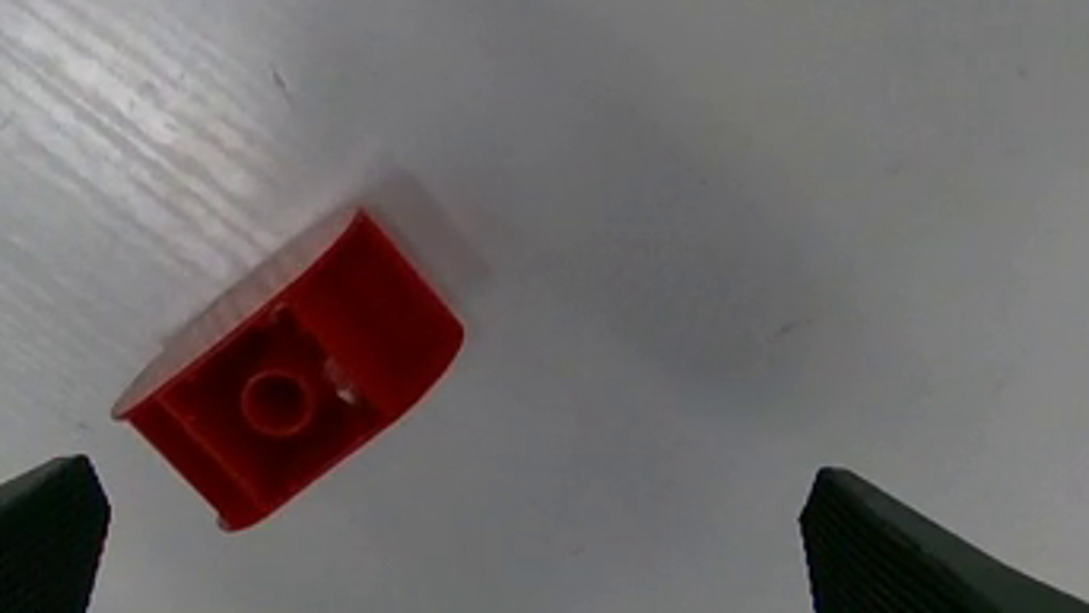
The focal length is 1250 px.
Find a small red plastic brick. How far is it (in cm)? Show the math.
Pixel: (258, 398)
Edges: (176, 468), (417, 272)
Apparent size = √((417 - 176)² + (468 - 272)²) = 311 px
Actual size ≈ 6.0 cm
Depth = focal length · actual size / apparent size = 1250 · 6.0 / 311 = 24.1 cm
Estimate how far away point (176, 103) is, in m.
0.244
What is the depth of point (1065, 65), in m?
0.247
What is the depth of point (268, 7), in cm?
23.8
